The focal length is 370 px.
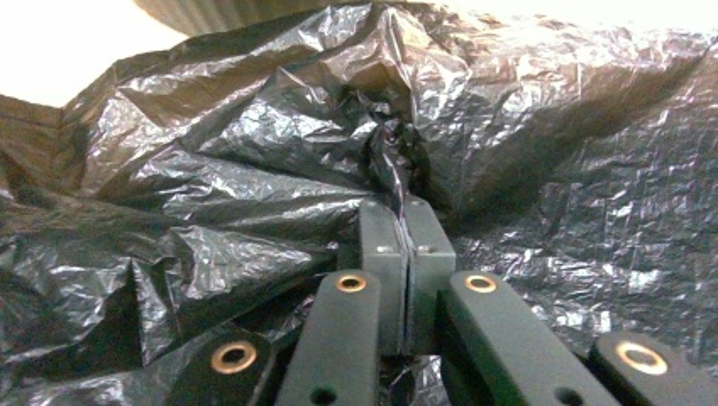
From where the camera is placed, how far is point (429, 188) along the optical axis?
12.9 centimetres

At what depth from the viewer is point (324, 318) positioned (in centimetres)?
6.2

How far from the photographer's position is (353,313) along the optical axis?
64 millimetres

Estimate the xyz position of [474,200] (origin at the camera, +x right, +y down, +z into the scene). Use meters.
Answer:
(0.041, -0.001, 0.130)

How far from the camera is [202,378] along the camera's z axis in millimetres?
53

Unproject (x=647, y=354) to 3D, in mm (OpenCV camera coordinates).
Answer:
(44, 23, 56)

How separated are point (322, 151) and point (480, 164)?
5.4 cm

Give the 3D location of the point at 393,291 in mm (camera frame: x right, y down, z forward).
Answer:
(8, 20, 81)

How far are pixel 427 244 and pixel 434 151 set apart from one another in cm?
4.7

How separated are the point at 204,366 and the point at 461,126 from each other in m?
0.102

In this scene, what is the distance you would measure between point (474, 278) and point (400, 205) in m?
0.034

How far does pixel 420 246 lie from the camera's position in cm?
8.3

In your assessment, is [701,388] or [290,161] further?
[290,161]

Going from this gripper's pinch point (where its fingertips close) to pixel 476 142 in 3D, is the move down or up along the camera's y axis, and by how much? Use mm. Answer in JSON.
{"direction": "up", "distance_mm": 26}

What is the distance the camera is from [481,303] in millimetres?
67

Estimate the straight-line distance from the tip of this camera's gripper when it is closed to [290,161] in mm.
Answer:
44

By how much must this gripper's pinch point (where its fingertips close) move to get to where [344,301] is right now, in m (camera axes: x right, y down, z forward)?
(-0.011, 0.011, -0.046)

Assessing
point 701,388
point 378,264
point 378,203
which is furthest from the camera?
point 378,203

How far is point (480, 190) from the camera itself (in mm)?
128

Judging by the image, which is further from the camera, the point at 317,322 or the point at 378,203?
the point at 378,203

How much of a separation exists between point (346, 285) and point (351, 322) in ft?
0.045

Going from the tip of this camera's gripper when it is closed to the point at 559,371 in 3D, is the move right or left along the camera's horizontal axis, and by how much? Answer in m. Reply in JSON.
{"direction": "right", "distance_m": 0.019}

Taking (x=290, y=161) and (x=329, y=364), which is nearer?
(x=329, y=364)

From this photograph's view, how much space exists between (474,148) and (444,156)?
1.1cm

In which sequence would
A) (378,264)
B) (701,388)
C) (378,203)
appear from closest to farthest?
(701,388) → (378,264) → (378,203)

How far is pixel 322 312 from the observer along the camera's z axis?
2.52 inches

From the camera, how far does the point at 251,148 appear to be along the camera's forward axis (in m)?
0.130
